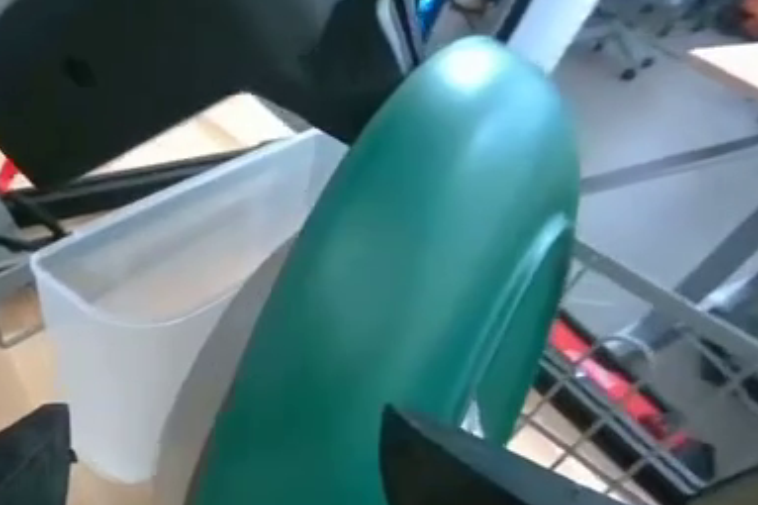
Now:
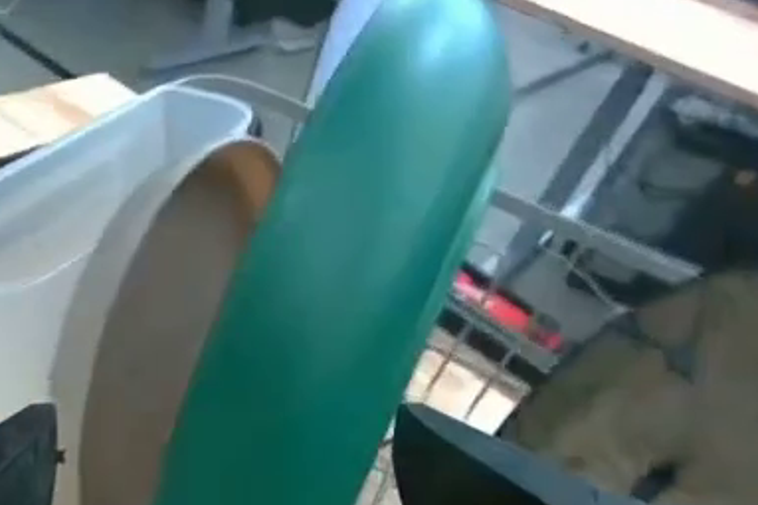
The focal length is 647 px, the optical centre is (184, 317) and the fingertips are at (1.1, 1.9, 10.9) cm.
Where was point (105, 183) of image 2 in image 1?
[244, 219]
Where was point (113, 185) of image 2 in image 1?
[251, 222]
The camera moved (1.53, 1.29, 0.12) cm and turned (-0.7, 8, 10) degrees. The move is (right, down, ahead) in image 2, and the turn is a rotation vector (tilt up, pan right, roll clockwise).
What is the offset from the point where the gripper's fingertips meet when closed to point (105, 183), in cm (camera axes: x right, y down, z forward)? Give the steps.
Match in image 1: (244, 219)
Lens distortion: small
Corrected for the turn = (244, 219) rotated by (0.7, -8, -10) degrees = (135, 210)
Disparity in x = 135 - 105 = 30 px
Pixels from centre = 135 - 184 = -49 px
Depth = (focal length × move right - pixels from centre × move ahead) / disparity = (647 × 1.53 - (-49) × 0.12) / 30 = (989.91 - (-5.88)) / 30 = 995.79 / 30 = 33.2 cm
Right of the camera = (x - centre x) × depth / focal length = (105 - 184) × 33.2 / 647 = -4.1 cm
Down from the camera = (y - centre y) × depth / focal length = (183 - 317) × 33.2 / 647 = -6.9 cm
Offset = (right, down, depth) - fingertips = (-4.1, -6.9, 33.2) - (1.1, 1.9, 10.9) = (-5.2, -8.8, 22.3) cm
Between the fingers? no
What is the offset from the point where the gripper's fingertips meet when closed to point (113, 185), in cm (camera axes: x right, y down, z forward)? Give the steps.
Match in image 1: (251, 222)
Lens distortion: small
Corrected for the turn = (251, 222) rotated by (0.7, -8, -10) degrees = (143, 212)
Disparity in x = 143 - 113 = 30 px
Pixels from centre = 143 - 184 = -41 px
Depth = (focal length × move right - pixels from centre × move ahead) / disparity = (647 × 1.53 - (-41) × 0.12) / 30 = (989.91 - (-4.92)) / 30 = 994.83 / 30 = 33.2 cm
Right of the camera = (x - centre x) × depth / focal length = (113 - 184) × 33.2 / 647 = -3.6 cm
Down from the camera = (y - centre y) × depth / focal length = (185 - 317) × 33.2 / 647 = -6.8 cm
Offset = (right, down, depth) - fingertips = (-3.6, -6.8, 33.2) - (1.1, 1.9, 10.9) = (-4.7, -8.7, 22.3) cm
Between the fingers? no
